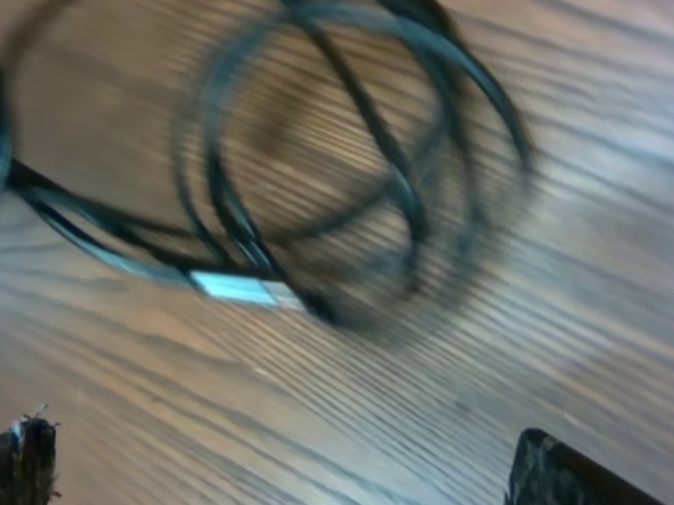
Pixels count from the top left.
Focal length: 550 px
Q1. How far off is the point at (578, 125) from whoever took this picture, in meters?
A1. 0.168 meters.

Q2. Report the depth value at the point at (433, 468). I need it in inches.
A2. 7.4 inches.

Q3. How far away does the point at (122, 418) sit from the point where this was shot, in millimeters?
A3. 252 millimeters.

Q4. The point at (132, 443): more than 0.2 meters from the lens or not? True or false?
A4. True.

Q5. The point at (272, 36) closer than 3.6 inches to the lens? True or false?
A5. False.

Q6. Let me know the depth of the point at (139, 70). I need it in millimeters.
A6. 246 millimeters.

